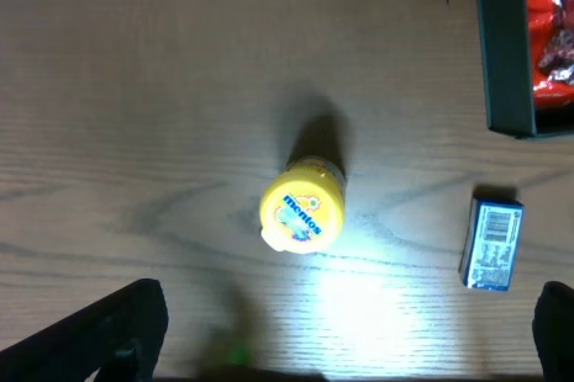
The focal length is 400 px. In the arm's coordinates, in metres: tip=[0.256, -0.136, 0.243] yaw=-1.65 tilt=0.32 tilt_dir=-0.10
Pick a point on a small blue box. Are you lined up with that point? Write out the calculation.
Small blue box: at (495, 216)
Spot straight below the gripper: (342, 159)
Gap right in the picture ≈ 0.127 m
Gap up in the picture ≈ -0.042 m
Picture right, in the arm's axes = (cos(yaw), sin(yaw)) = (cos(-1.65), sin(-1.65)) = (-0.079, -0.997)
Picture up, in the arm's axes = (-sin(yaw), cos(yaw)) = (0.997, -0.079)
Move = gap right × picture right + gap up × picture up = 0.127 × (-0.079, -0.997) + (-0.042) × (0.997, -0.079) = (-0.052, -0.123) m
Target = tip + move = (0.256, -0.136) + (-0.052, -0.123) = (0.204, -0.259) m
Length of the move = √((-0.052)² + (-0.123)²) = 0.134 m
Lined up (within 0.02 m)? 0.134 ≥ 0.02, so no
